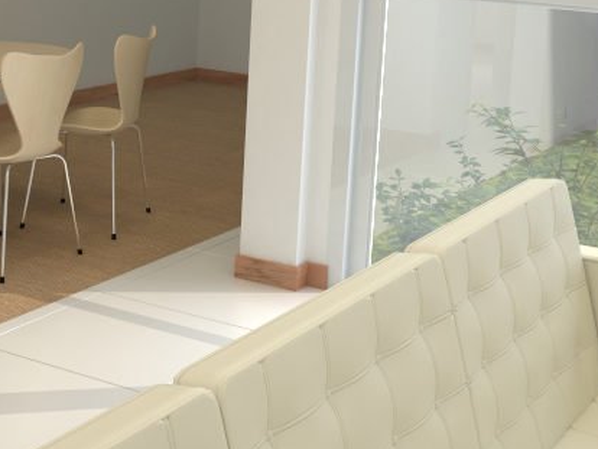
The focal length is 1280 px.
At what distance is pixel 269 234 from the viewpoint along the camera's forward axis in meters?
5.09

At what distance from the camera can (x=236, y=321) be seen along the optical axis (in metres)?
4.70

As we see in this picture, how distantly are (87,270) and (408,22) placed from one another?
1.62 m

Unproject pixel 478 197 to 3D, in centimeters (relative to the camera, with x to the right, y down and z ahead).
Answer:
(66, -11, 481)

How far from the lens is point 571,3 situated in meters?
4.48

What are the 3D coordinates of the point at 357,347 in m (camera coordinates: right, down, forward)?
(0.09, 0.19, 2.06)

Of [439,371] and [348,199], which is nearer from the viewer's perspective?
[439,371]

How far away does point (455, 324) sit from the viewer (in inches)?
94.5

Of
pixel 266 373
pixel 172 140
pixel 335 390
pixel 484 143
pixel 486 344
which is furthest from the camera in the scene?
pixel 172 140

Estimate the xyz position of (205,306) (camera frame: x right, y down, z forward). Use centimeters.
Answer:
(-35, 30, 483)

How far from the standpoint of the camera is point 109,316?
183 inches

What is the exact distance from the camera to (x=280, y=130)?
16.3ft

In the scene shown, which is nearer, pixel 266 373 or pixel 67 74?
pixel 266 373

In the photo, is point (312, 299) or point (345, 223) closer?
point (312, 299)

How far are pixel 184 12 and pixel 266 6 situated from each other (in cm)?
498

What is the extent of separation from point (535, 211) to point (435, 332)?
2.03 ft

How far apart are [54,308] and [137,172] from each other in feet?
7.40

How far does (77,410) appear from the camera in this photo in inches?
152

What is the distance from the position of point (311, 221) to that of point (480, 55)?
95 cm

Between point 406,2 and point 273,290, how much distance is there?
123cm

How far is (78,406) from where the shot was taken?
3882 millimetres

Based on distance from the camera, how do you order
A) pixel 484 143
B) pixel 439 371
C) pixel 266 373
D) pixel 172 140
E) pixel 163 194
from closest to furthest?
pixel 266 373, pixel 439 371, pixel 484 143, pixel 163 194, pixel 172 140

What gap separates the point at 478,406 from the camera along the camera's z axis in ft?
8.02
